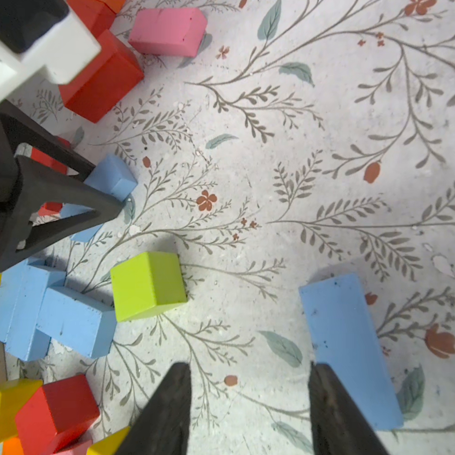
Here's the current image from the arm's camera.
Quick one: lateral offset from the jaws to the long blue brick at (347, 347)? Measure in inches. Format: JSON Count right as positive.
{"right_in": 1.7}
